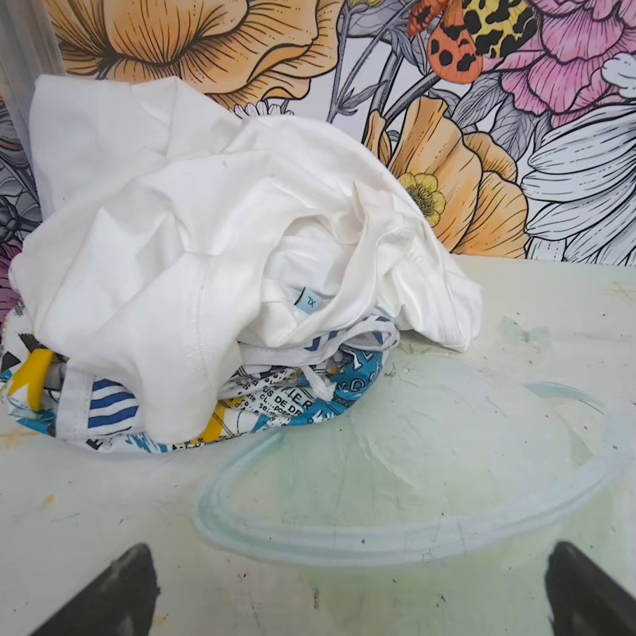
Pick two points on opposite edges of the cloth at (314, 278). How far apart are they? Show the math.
Actual span ≈ 33.5 cm
Edges: (25, 241), (480, 300)
Span in pixels = √((480 − 25)² + (300 − 241)²) = 459 px
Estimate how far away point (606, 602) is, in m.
0.07
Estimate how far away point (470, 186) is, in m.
0.42
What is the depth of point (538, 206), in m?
0.44
